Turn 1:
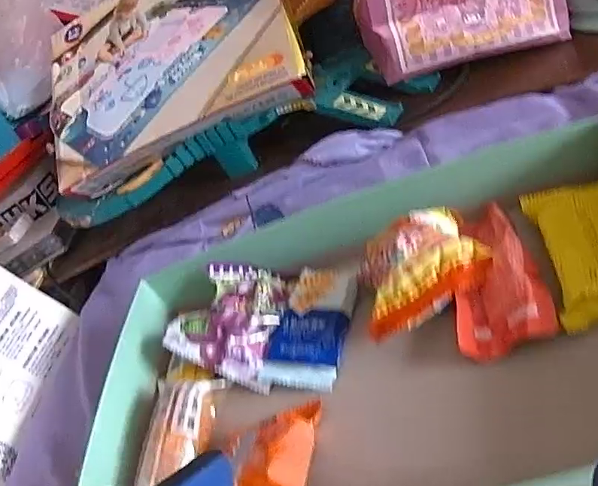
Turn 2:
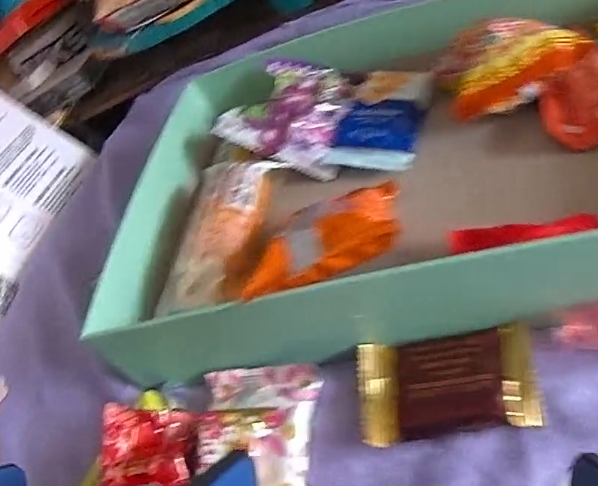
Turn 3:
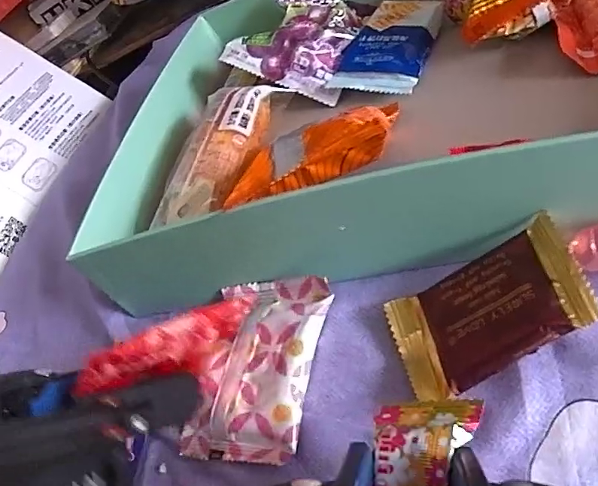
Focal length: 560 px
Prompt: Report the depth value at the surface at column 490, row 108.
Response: 0.276 m

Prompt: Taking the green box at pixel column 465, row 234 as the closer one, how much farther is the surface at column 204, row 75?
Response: 0.200 m

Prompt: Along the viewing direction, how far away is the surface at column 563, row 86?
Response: 0.262 m

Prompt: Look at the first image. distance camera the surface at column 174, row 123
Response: 0.583 m

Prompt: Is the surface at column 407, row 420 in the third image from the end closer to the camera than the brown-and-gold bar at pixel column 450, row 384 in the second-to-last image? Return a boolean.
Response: False

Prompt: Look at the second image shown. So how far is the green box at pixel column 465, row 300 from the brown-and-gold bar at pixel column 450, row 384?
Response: 0.036 m

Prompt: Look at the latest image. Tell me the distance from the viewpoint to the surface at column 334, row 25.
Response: 0.346 m

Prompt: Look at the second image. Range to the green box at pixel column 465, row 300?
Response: 0.217 m

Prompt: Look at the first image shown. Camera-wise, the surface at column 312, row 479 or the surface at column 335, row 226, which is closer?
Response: The surface at column 312, row 479

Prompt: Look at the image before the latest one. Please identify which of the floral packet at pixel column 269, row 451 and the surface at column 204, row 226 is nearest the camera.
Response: The floral packet at pixel column 269, row 451

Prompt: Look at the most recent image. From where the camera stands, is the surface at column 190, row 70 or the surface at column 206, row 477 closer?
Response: The surface at column 206, row 477

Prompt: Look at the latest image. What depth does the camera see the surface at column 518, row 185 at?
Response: 0.188 m

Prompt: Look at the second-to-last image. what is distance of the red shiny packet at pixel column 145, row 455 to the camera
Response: 0.250 m

